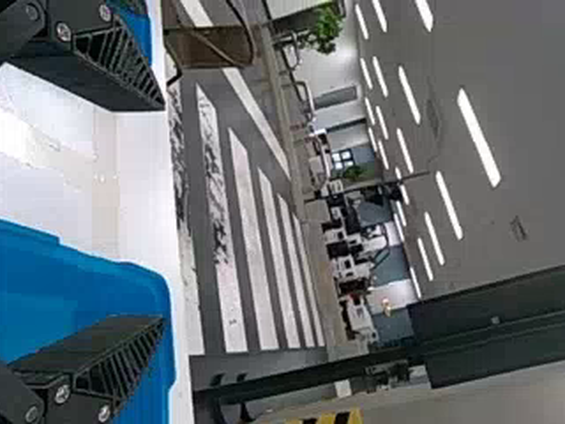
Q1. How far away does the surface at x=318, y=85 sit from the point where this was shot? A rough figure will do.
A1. 7.0m.

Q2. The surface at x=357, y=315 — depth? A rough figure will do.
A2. 8.2m.

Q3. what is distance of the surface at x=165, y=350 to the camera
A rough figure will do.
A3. 0.4m.

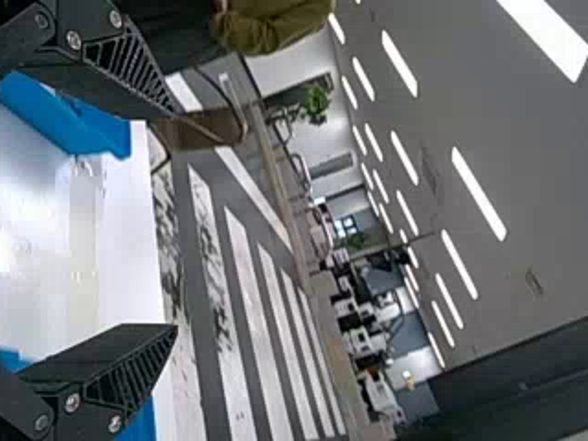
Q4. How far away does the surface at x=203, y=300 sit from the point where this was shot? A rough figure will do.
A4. 2.8m.

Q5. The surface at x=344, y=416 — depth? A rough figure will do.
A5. 6.3m.

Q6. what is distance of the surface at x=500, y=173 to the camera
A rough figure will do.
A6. 3.9m.

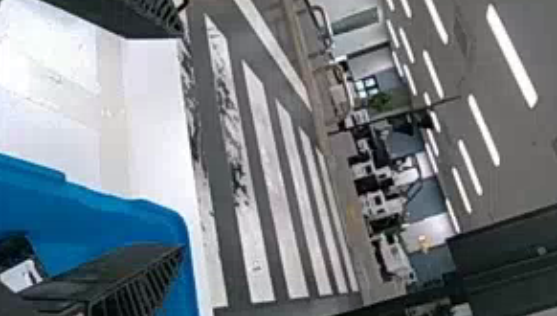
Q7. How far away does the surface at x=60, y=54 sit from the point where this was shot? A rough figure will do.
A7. 0.5m.

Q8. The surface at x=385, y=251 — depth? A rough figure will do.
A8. 9.1m.

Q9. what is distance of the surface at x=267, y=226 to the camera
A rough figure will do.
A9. 3.3m.

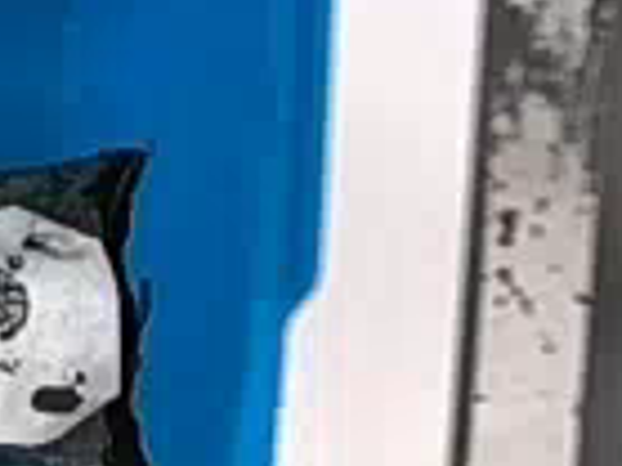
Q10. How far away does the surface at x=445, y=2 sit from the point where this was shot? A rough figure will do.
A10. 0.4m.

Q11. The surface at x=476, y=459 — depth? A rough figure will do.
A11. 1.8m.

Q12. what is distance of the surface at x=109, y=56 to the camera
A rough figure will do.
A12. 0.3m.

